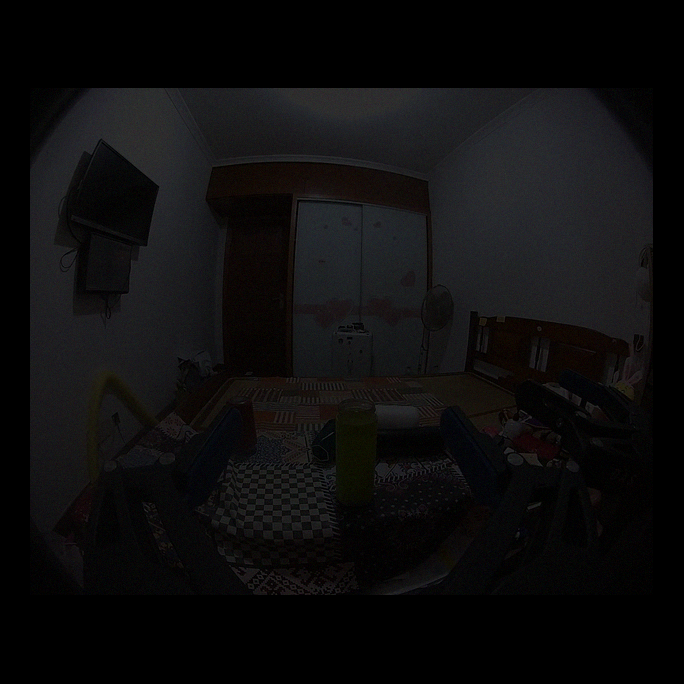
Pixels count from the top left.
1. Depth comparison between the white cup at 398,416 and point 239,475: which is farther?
white cup at 398,416
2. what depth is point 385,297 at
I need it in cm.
242.9
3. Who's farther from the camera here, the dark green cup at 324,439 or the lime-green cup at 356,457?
dark green cup
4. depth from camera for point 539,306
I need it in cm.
107.7
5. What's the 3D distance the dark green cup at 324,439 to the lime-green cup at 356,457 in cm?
15.6
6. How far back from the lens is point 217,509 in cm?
26.3
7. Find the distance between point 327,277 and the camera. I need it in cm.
233.0
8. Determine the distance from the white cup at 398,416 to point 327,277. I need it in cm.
199.5
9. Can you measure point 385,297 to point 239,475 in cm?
226.2
